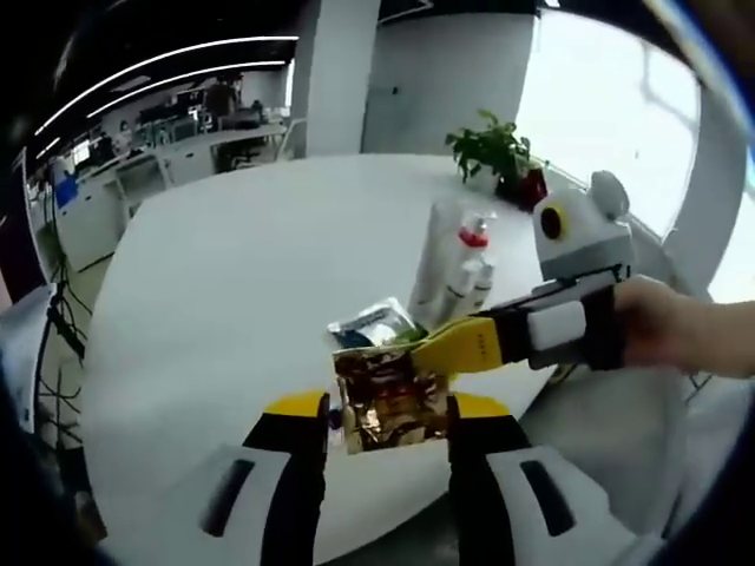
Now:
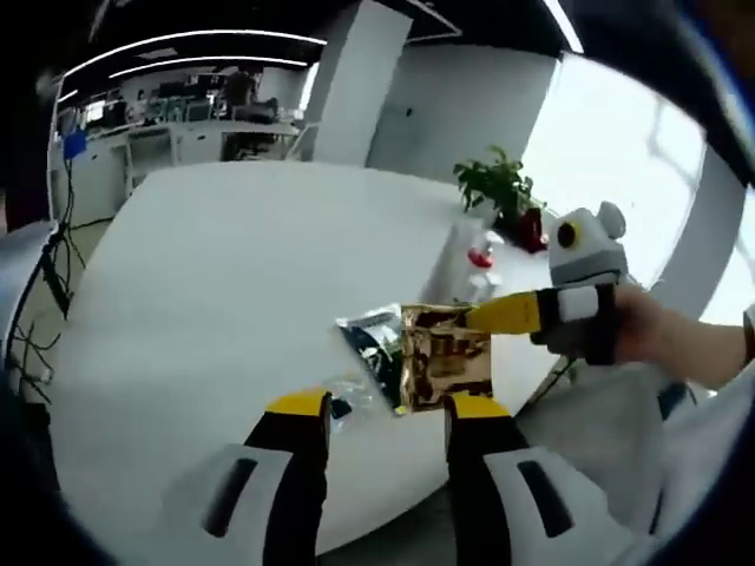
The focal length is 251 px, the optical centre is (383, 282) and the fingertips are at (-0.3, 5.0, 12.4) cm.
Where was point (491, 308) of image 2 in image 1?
[443, 342]
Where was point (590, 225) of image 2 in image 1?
[579, 208]
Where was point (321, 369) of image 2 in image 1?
[318, 375]
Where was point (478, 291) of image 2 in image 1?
[473, 276]
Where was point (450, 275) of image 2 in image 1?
[440, 261]
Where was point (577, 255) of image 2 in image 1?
[567, 248]
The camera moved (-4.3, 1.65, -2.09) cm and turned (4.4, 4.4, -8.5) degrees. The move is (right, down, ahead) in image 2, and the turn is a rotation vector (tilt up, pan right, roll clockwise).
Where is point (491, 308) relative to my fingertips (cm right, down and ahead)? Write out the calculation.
In image 1: (443, 342)
Lens distortion: too large to triangulate
Estimated depth ≈ 14.2 cm
Right of the camera ≈ 6.6 cm
Down from the camera ≈ 1.6 cm
From the fingertips = (right, down, depth) - fingertips = (6.6, 1.6, 14.2) - (-0.3, 5.0, 12.4) = (6.9, -3.4, 1.8) cm
Would the fingertips close on that exact spot? no
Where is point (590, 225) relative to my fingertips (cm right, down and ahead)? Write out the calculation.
In image 1: (579, 208)
Lens distortion: too large to triangulate
Estimated depth ≈ 15.7 cm
Right of the camera ≈ 18.0 cm
Down from the camera ≈ -4.9 cm
From the fingertips = (right, down, depth) - fingertips = (18.0, -4.9, 15.7) - (-0.3, 5.0, 12.4) = (18.3, -9.9, 3.3) cm
Would the fingertips close on that exact spot? no
